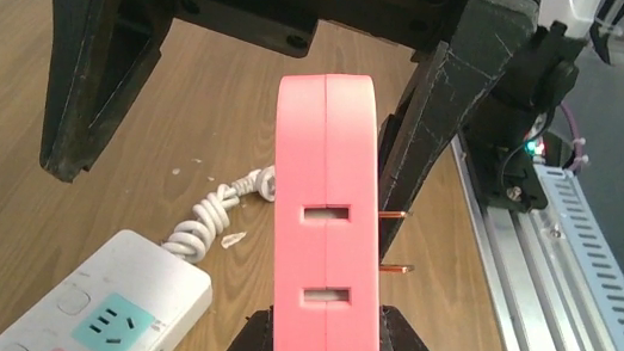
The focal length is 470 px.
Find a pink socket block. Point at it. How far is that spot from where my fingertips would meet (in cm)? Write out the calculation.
Where the fingertips would meet: pixel (328, 338), depth: about 9.5 cm
Pink socket block: pixel (325, 207), depth: about 7.4 cm
Forward = object depth - fingertip depth = 7.4 - 9.5 = -2.1 cm
Right of the fingertips: about -0.1 cm
Down from the fingertips: about -2.8 cm
Straight-line distance = sqrt(forward^2 + right^2 + down^2) = sqrt((-2.1)^2 + (-0.1)^2 + (-2.8)^2) = 3.5 cm
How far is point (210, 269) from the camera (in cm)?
35.1
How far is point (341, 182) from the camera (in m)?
0.073
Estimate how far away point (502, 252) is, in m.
0.408
